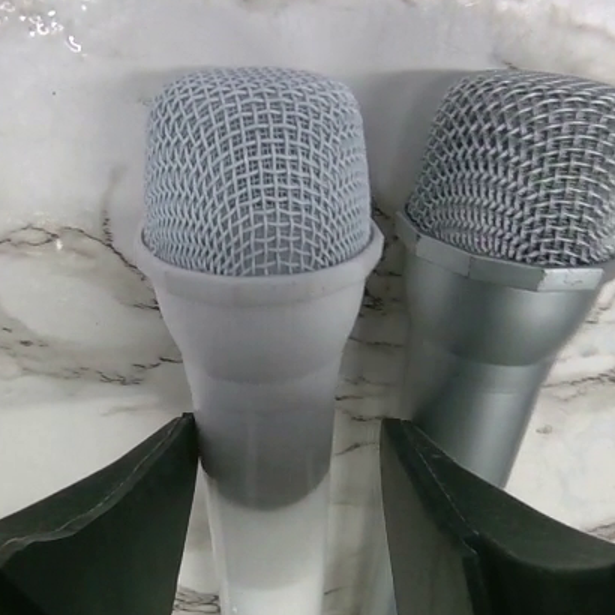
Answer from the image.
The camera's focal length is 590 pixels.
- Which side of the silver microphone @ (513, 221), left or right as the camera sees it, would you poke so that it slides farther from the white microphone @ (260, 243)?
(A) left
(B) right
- (A) left
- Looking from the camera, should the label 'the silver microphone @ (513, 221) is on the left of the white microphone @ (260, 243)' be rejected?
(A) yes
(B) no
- (A) yes
